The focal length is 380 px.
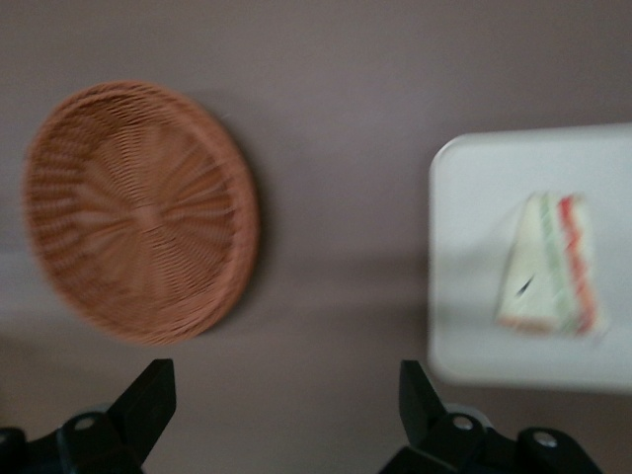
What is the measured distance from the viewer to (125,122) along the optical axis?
0.449m

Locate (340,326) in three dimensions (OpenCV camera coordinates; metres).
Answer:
(0.025, 0.099, 0.451)

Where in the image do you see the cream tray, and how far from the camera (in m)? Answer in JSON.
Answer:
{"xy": [474, 197], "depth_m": 0.399}

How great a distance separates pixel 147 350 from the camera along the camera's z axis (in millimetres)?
506

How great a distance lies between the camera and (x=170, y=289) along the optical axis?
1.550ft

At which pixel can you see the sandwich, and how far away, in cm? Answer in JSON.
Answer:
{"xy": [553, 268], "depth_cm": 39.6}

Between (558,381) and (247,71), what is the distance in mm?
480

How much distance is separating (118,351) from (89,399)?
9.6 cm

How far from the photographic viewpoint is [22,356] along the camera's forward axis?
21.55 inches

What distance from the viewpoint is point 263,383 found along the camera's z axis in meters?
0.482

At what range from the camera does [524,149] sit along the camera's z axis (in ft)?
1.257

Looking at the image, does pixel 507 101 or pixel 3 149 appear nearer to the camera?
pixel 507 101

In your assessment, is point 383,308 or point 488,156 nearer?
point 488,156

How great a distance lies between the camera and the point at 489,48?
1.229ft

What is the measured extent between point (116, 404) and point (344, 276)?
0.338 meters

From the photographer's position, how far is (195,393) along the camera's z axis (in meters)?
0.503

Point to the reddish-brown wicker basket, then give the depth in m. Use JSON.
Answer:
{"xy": [138, 212], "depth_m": 0.470}

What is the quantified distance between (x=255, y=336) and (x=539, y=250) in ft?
1.100

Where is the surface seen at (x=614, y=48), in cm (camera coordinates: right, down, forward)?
(27.5, -18.0, 35.6)

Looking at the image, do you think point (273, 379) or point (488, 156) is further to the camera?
point (273, 379)
